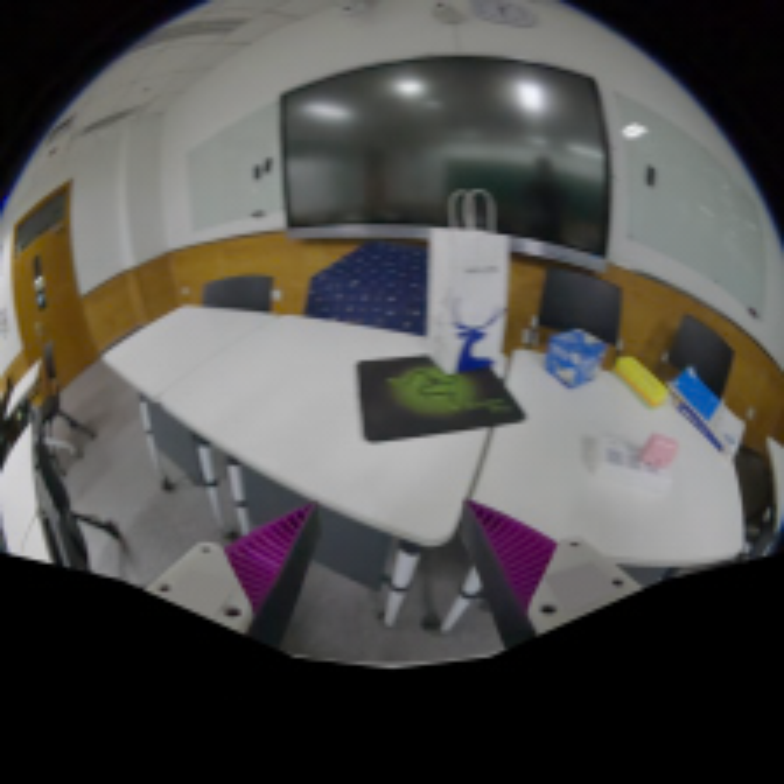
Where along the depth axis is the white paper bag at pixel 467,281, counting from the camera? Around 20.7 inches.
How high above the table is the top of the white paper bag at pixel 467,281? It reaches 11.1 inches.
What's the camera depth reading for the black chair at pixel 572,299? Close to 46.5 inches.
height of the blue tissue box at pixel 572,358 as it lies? Its top is 3.7 inches up.
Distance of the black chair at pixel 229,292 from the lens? 42.9 inches from the camera.
